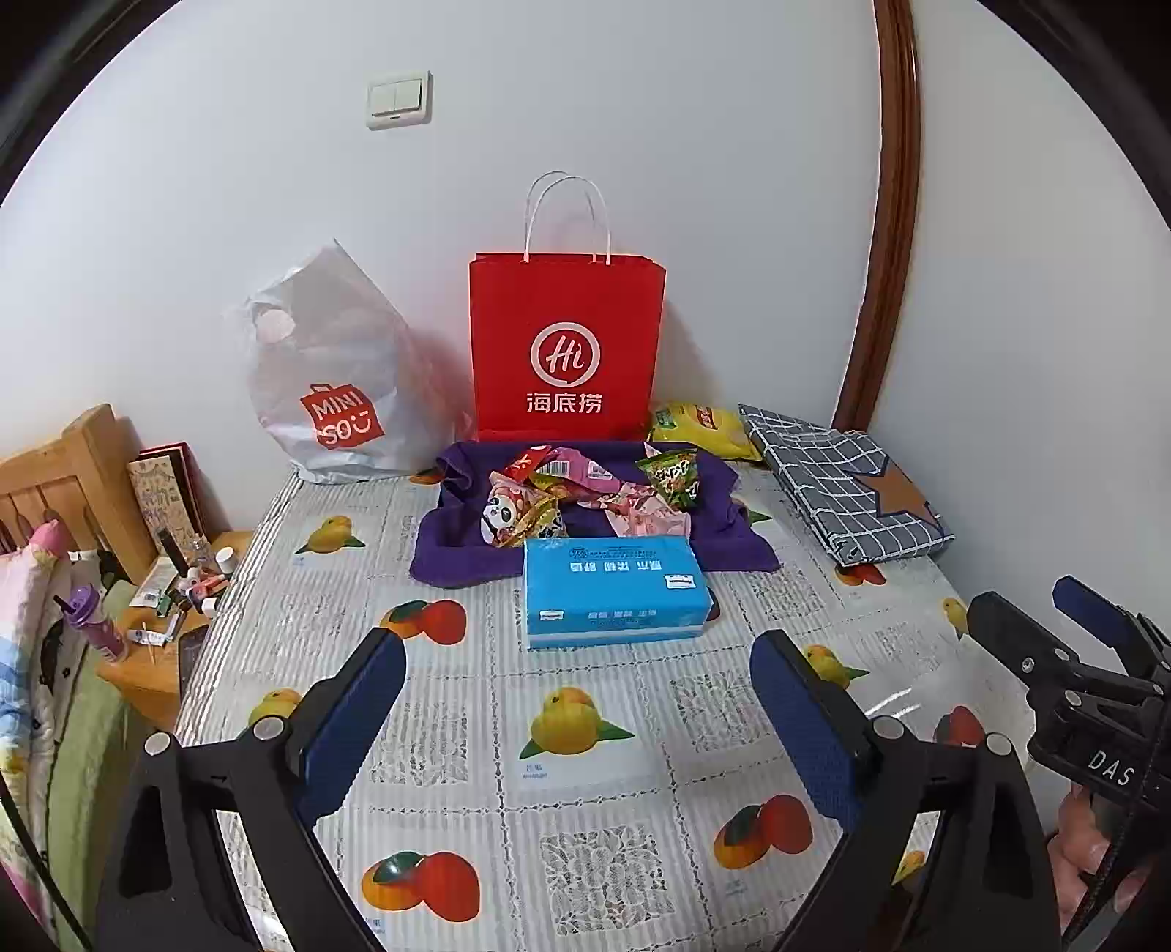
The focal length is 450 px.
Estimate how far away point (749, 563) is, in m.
0.467
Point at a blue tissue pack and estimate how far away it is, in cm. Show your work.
Location: (615, 594)
Opposite edges: (526, 594), (708, 586)
Size in the image = sqrt((708 - 526)^2 + (594 - 586)^2) = 182 px
Actual size: about 15.5 cm
Distance from the camera = focal length * actual size / size in the image = 450 * 15.5 / 182 = 38.3 cm
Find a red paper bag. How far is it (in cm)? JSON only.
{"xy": [567, 348], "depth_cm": 52.3}
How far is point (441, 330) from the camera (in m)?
0.598
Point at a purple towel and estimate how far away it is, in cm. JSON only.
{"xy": [454, 550], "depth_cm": 41.8}
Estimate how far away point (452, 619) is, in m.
0.399
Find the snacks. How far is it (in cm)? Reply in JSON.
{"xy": [585, 491], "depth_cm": 51.6}
